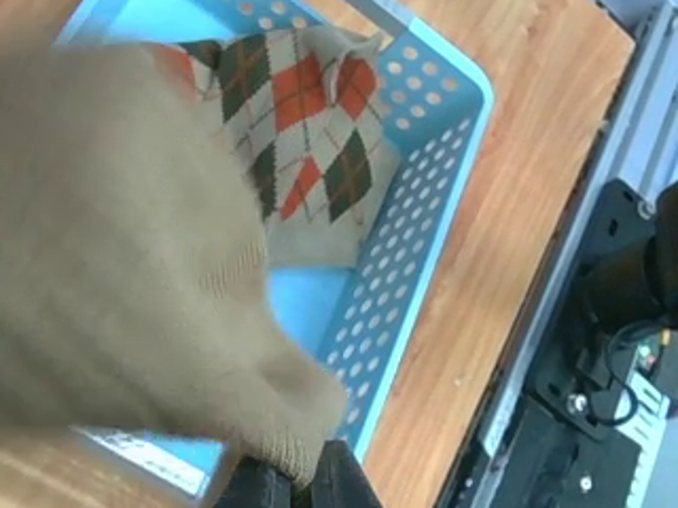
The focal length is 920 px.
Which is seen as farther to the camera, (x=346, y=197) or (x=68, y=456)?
(x=346, y=197)

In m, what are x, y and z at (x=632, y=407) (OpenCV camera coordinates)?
(0.202, 0.107, 0.629)

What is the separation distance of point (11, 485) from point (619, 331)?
397mm

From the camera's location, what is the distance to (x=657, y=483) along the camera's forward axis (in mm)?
623

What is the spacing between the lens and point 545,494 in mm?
566

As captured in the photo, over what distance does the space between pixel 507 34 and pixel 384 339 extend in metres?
0.329

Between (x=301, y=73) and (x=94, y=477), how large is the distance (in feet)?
0.796

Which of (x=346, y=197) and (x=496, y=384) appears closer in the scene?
(x=346, y=197)

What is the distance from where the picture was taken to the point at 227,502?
106mm

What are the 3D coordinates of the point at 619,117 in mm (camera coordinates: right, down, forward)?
(219, -105, 734)

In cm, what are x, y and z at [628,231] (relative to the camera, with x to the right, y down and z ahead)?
(21.1, -1.5, 67.9)

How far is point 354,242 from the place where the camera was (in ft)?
1.779

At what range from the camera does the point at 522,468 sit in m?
0.566

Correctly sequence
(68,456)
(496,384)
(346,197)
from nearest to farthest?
(68,456), (346,197), (496,384)

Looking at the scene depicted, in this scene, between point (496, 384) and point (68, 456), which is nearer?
point (68, 456)

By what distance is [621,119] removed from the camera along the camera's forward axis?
73.4 cm

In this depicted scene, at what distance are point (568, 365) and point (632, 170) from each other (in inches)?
7.57

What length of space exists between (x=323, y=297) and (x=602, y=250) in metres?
0.236

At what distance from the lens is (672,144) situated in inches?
29.82

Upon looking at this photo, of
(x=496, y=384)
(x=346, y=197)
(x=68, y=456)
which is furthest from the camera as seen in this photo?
(x=496, y=384)

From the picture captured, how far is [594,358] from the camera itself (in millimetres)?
616

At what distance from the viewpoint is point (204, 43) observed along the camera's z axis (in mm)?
529

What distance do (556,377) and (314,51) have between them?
0.261 meters
